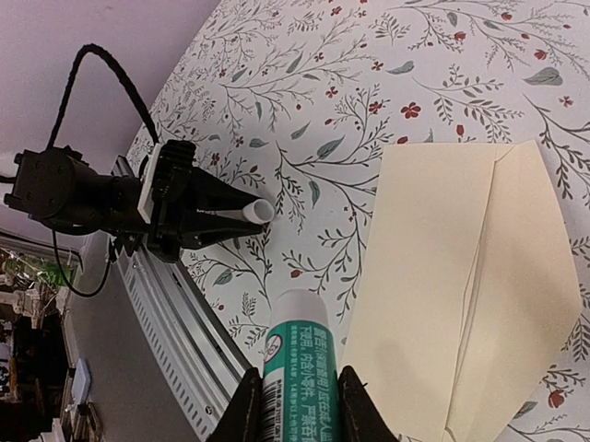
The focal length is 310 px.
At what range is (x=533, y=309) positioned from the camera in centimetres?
15.6

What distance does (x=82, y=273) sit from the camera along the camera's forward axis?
0.666 m

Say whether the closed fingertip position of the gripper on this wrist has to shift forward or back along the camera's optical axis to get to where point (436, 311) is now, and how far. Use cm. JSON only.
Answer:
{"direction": "forward", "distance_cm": 10.3}

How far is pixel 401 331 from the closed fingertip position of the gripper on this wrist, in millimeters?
139

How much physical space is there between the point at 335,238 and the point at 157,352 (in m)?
0.304

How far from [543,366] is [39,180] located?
0.393 meters

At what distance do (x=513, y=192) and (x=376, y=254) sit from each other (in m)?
0.112

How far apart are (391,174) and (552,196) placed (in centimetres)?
12.7

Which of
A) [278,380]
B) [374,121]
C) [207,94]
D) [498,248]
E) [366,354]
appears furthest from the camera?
[207,94]

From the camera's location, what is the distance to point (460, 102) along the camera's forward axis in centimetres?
21.9

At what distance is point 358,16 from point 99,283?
671 mm

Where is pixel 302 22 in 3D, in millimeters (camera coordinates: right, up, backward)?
(9, 266, -369)

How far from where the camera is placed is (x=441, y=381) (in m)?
0.179

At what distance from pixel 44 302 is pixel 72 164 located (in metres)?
1.028

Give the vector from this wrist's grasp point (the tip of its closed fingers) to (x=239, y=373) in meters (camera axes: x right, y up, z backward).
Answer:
(-0.059, -0.103, -0.193)

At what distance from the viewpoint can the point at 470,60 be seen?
0.717 ft

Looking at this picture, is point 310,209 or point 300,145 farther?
point 300,145

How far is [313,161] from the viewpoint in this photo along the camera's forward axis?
11.65 inches

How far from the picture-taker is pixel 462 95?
21.9 centimetres

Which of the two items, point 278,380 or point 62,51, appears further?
point 62,51

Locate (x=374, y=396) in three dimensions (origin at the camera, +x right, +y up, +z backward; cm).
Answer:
(5.9, -13.2, -20.4)

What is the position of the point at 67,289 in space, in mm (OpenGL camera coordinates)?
(-680, -210, -750)

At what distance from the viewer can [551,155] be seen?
167 millimetres

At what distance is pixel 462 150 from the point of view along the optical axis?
210mm

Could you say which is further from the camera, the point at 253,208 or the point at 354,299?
the point at 253,208

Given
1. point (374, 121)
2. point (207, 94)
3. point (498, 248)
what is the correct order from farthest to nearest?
point (207, 94)
point (374, 121)
point (498, 248)

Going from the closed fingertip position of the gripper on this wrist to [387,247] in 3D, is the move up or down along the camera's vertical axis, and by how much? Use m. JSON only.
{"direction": "up", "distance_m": 0.031}
